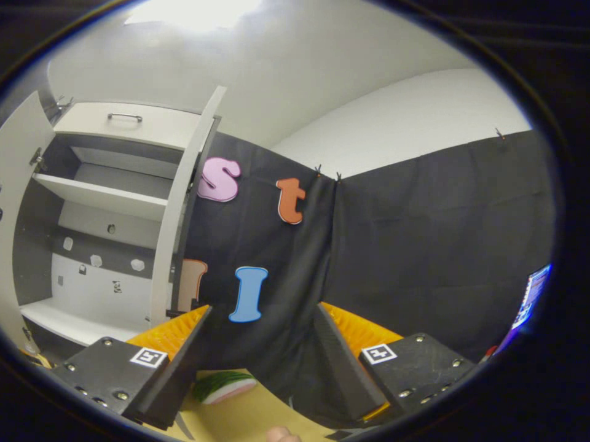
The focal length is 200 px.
Would you say the cabinet near x=108, y=196 sits under 10 centimeters away from the camera?
No

Can you tell how far point x=372, y=133 is from the camera (cm)? No need to be exact. Digits only.
118

Please verify whether the lens is less than 30 centimeters from point x=372, y=280.
No

Which has more distance from the camera: point x=286, y=215 or point x=170, y=224?
point x=286, y=215

Find the distance between the cabinet near x=108, y=196 and point x=286, y=215. In cm, please. No need to be exact. Digits only.
78

Would point x=182, y=226 be farther from the viewpoint than point x=405, y=232?
No

Judging from the image, how far is point x=170, y=224 from point x=405, y=232 (cm)? No need to be exact. Digits only.
88

